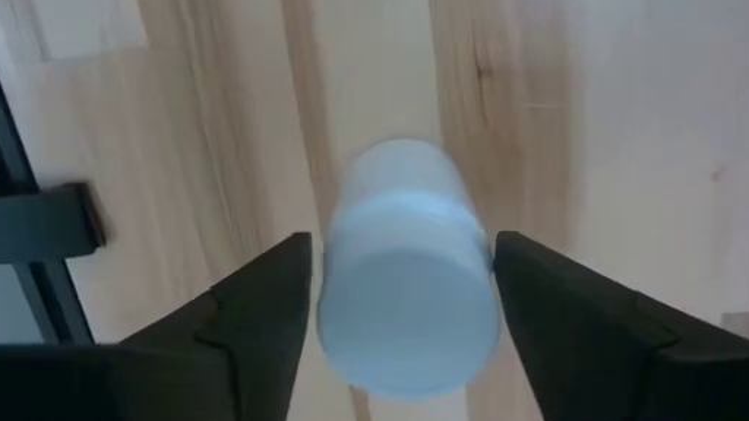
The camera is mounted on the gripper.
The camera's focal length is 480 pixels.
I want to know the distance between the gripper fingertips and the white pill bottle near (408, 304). 0.9 inches
